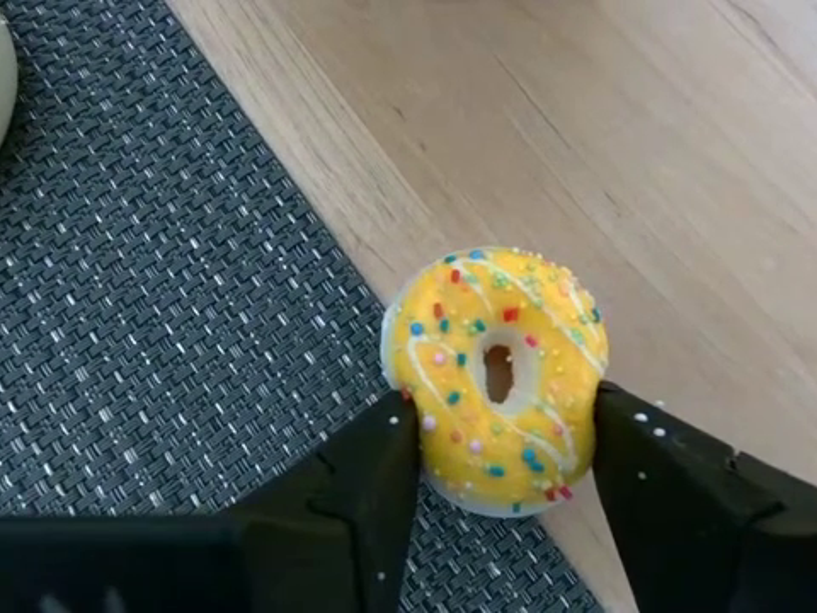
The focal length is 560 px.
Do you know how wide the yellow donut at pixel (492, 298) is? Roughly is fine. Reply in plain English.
Something like 37 millimetres.

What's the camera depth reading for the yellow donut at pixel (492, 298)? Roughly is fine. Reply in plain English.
The yellow donut at pixel (492, 298) sits about 97 millimetres away.

